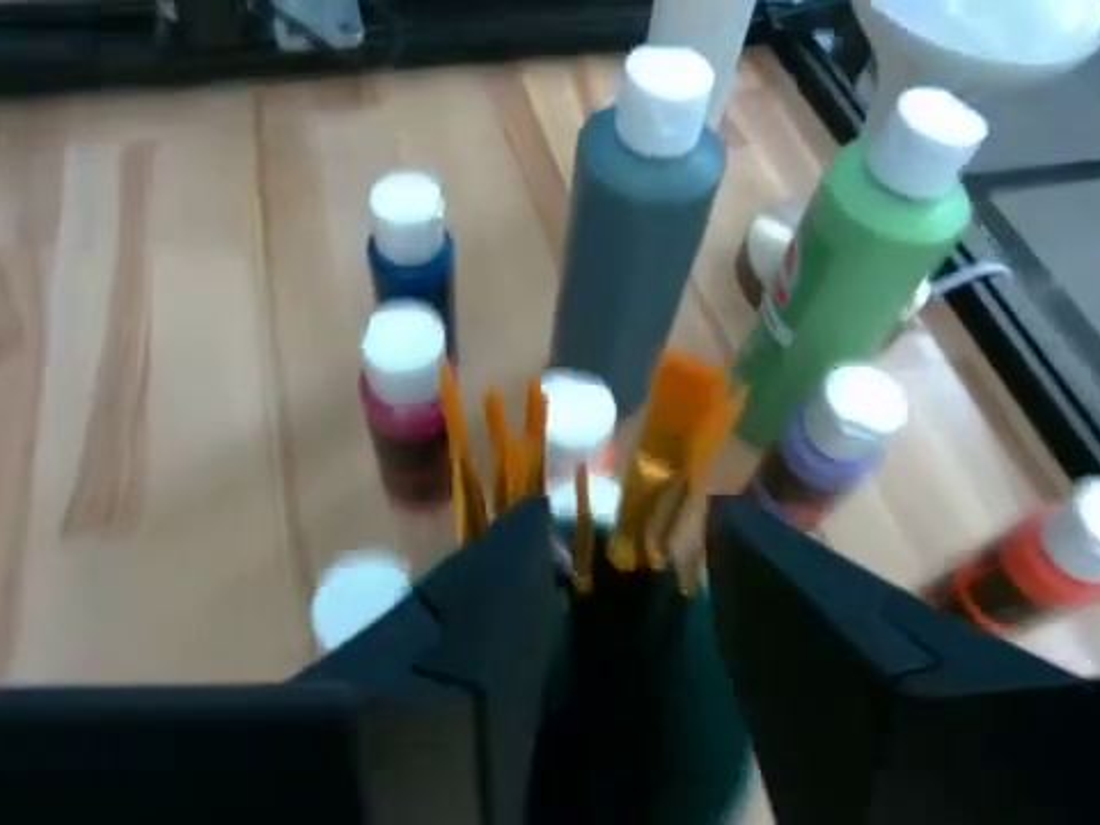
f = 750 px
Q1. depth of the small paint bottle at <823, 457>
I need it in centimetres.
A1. 25.2 cm

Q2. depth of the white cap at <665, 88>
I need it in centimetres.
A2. 21.6 cm

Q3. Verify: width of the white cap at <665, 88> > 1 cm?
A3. yes

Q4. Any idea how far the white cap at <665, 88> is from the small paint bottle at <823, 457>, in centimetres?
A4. 12.9 cm

